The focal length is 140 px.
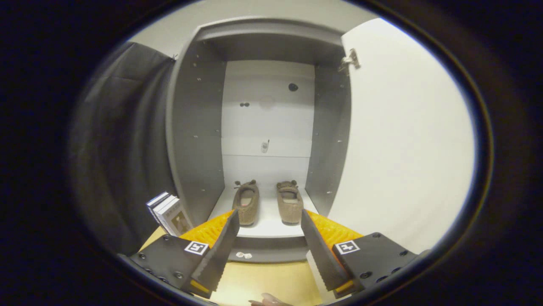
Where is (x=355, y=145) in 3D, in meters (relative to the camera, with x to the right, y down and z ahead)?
(0.154, -0.028, 0.234)

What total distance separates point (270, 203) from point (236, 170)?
19.8 cm

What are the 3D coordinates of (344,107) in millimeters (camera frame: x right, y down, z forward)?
(155, -132, 265)

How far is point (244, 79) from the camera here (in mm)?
432

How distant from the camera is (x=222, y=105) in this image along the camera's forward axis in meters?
0.449

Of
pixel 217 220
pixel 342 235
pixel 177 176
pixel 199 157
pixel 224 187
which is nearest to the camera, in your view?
pixel 342 235

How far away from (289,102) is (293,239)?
614mm

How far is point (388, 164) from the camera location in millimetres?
151

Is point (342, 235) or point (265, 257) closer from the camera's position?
point (342, 235)

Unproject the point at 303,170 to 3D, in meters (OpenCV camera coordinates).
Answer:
(0.110, 0.055, 0.542)

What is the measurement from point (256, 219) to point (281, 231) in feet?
0.279

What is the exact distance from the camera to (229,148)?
50.3 centimetres

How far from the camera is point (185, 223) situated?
0.522m

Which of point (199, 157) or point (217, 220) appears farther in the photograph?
point (199, 157)

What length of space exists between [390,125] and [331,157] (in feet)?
0.674

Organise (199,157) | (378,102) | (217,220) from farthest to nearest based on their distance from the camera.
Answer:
(199,157) > (378,102) > (217,220)

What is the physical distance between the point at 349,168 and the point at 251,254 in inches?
18.21

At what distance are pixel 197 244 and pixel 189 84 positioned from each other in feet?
1.031

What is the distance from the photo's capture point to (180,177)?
8.97 inches

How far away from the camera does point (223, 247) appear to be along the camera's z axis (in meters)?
0.079

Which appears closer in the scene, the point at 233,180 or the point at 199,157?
the point at 199,157

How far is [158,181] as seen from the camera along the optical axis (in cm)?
61.3

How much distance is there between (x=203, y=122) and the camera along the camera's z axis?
1.053 ft
